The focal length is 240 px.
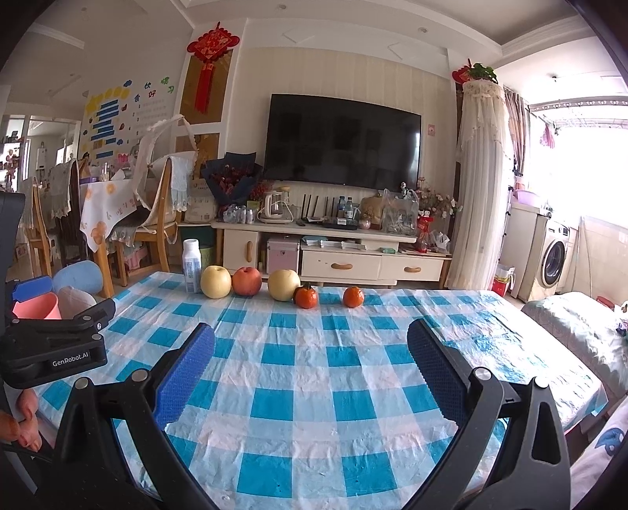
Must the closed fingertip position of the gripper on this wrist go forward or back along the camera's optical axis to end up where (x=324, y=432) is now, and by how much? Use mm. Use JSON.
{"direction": "forward", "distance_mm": 109}

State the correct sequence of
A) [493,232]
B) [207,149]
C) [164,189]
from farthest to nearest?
[207,149] → [493,232] → [164,189]

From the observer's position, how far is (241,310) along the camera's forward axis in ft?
1.697

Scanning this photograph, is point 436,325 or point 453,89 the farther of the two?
point 453,89

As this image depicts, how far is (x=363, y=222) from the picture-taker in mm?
1716

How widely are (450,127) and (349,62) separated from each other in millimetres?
1048

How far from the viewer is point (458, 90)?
1.533 metres

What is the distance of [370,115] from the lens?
5.272 ft

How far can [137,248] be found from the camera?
1.643 meters

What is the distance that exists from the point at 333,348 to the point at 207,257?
1515 mm

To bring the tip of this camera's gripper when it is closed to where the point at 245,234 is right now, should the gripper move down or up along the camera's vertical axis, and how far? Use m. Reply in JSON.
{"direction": "up", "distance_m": 0.184}

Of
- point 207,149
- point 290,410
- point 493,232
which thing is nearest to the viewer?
point 290,410

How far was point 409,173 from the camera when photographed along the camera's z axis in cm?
174.5

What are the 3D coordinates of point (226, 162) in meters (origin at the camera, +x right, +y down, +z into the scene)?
(-0.634, -0.710, 1.640)

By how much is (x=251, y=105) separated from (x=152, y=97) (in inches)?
41.37

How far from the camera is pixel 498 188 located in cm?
134.0

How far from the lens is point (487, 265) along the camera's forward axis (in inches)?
58.98

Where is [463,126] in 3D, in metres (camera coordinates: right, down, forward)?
(1.248, -1.055, 1.457)

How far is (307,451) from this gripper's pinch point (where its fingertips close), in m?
0.204

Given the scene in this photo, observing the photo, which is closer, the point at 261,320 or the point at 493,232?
the point at 261,320

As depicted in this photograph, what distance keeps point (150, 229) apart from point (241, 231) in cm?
64.0

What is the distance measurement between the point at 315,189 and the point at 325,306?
1.406 m

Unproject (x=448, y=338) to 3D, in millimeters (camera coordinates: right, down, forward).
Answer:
(301, 180, 442)

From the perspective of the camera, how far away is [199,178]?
5.569 ft

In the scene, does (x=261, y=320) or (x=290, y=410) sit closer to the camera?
(x=290, y=410)

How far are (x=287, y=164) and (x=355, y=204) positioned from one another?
0.601m

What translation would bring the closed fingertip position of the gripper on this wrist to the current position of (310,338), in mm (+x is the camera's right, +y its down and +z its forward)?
(-1, 121, 312)
